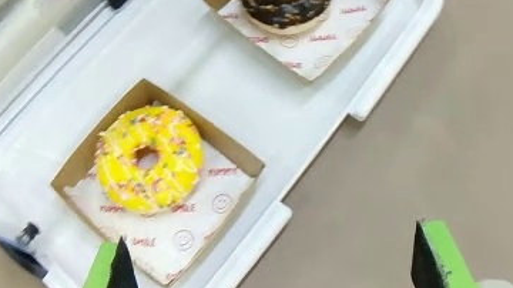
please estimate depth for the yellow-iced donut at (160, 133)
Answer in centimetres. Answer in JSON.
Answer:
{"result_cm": 43.0}
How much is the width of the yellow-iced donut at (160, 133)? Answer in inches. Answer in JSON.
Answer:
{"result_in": 3.6}
